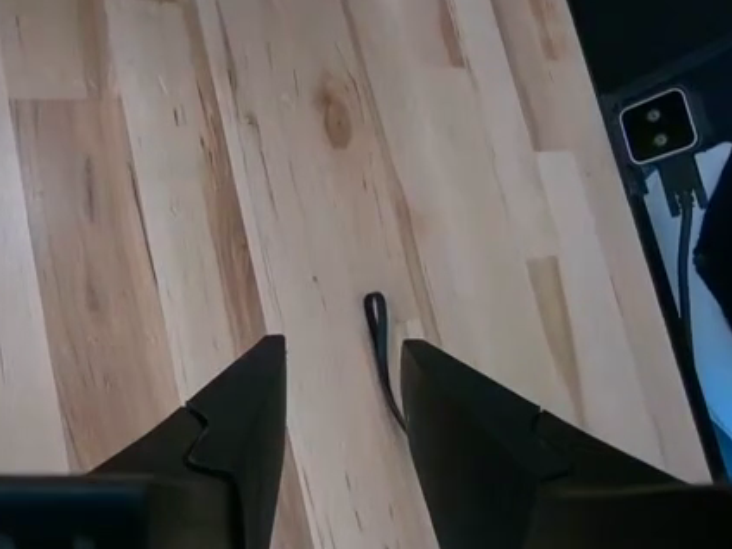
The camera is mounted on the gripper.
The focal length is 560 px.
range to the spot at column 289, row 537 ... 8.9 in.
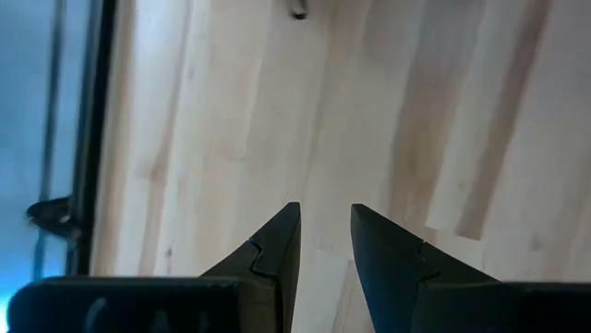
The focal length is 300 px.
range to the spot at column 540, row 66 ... 8.9 in.
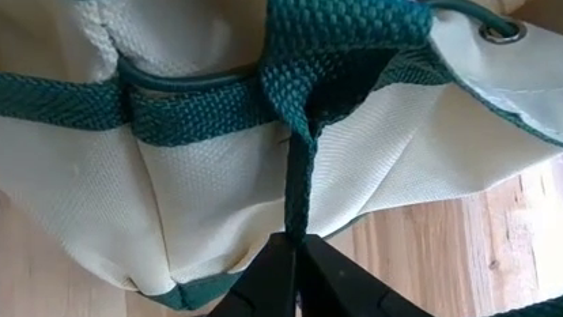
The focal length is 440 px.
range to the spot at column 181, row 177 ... 3.6 in.
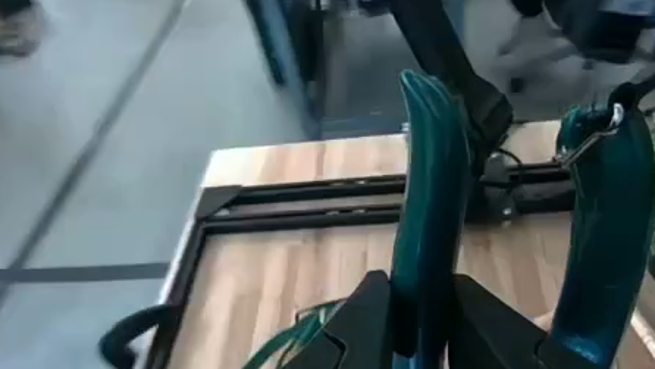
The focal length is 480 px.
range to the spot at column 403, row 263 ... 3.8 in.
